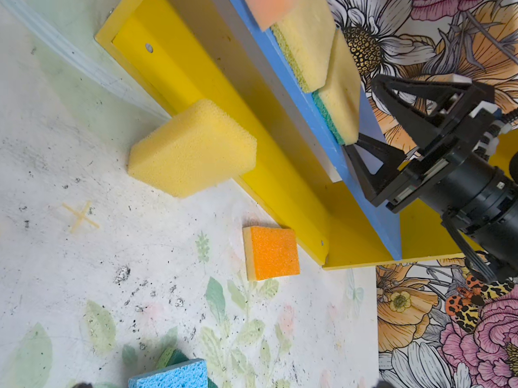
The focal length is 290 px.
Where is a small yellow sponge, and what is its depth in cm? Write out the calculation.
Location: (199, 149)
Opposite edges: (169, 121), (211, 185)
Apparent size = sqrt((211 - 169)^2 + (185 - 121)^2) = 77 px
Physical size: about 6.9 cm
Depth = focal length * physical size / apparent size = 290 * 6.9 / 77 = 26.0 cm
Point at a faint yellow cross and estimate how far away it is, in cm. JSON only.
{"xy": [81, 214], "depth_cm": 24.8}
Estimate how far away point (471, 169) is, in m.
0.257
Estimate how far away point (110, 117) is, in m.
0.283
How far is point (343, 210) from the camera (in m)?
0.615
